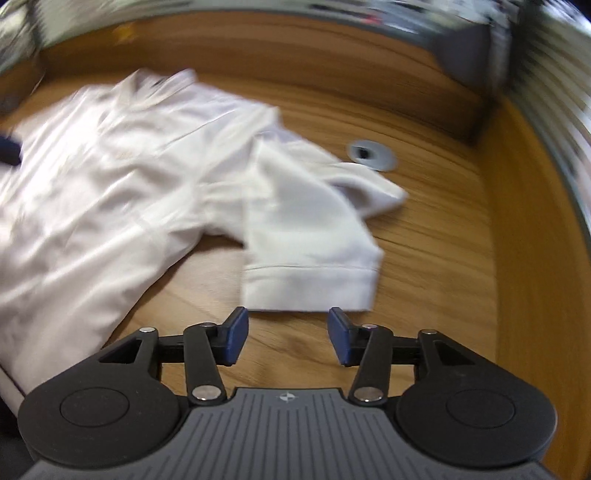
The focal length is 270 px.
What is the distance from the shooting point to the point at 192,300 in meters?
0.204

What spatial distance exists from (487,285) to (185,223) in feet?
0.967

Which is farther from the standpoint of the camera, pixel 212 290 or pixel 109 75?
pixel 109 75

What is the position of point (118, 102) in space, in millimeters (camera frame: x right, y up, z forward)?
(-267, 232, 329)

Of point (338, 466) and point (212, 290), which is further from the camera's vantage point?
point (212, 290)

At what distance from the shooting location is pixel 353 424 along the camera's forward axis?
0.150 feet

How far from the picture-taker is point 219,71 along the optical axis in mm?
412

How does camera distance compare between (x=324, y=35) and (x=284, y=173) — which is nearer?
(x=284, y=173)

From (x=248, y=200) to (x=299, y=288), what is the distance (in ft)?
0.319

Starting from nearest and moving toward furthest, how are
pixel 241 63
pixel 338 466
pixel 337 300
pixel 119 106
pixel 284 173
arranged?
pixel 338 466, pixel 337 300, pixel 284 173, pixel 119 106, pixel 241 63

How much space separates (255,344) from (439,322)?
15.5 cm

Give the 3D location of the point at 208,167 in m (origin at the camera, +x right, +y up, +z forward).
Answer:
(-0.080, 0.083, 0.265)

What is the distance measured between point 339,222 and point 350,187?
0.042 meters

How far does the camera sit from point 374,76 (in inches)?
14.42

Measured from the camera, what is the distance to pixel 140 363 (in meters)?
0.063

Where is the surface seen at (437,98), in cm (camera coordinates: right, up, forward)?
(24.5, 24.5, 34.8)

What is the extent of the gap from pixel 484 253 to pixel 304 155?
22.3 cm

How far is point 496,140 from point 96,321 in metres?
0.507

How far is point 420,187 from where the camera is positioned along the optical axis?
0.285 meters

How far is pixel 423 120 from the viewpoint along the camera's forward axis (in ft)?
1.236

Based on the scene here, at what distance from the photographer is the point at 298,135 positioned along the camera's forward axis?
0.316 meters

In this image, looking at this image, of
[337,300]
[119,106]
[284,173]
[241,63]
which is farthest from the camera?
[241,63]

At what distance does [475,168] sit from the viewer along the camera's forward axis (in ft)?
1.049
